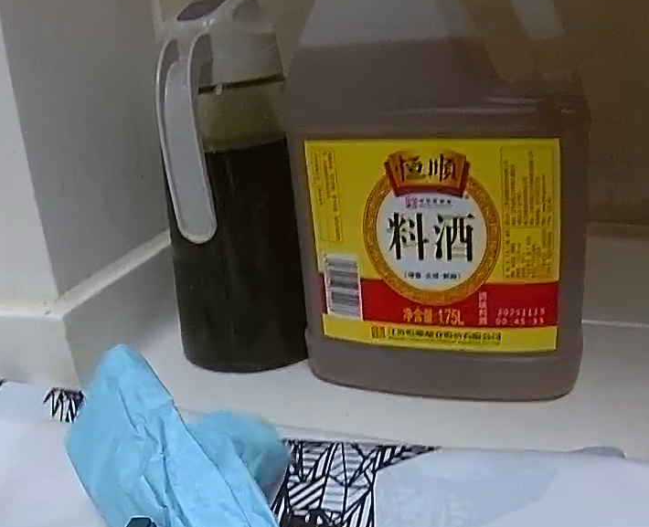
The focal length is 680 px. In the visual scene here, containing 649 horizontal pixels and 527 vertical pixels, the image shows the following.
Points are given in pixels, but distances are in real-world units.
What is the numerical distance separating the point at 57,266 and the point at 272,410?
133mm

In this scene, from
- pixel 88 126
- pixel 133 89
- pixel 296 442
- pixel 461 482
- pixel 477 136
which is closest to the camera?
pixel 461 482

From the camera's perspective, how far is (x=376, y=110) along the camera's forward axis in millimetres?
289

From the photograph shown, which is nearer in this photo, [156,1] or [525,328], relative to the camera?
[525,328]

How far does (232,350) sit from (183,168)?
0.345 ft

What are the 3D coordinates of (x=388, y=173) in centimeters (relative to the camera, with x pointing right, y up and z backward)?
(2.8, 3.9, -29.2)

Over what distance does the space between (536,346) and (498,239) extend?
0.053 metres

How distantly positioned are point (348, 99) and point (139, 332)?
18.7 cm

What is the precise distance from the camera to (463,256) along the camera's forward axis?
11.52 inches

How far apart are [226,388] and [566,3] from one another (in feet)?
0.934

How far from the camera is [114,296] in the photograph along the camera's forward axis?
1.205ft

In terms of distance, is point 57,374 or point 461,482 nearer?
point 461,482

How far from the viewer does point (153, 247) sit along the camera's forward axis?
0.407 m

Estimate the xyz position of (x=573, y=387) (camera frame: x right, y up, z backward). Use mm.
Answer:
(125, -57, -320)

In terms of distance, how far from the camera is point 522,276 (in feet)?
0.951

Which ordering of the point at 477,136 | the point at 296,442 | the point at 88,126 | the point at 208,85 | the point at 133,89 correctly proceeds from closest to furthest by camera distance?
the point at 296,442
the point at 477,136
the point at 208,85
the point at 88,126
the point at 133,89

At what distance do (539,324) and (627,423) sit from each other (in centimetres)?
6.2

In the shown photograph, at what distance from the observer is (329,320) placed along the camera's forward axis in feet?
1.084

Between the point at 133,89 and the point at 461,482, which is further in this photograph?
the point at 133,89

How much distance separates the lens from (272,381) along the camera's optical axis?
35.4 cm

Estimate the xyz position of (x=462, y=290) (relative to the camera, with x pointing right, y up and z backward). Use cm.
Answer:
(6.1, -1.1, -29.8)

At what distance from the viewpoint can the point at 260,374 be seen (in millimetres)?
365

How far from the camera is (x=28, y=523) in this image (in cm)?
23.2
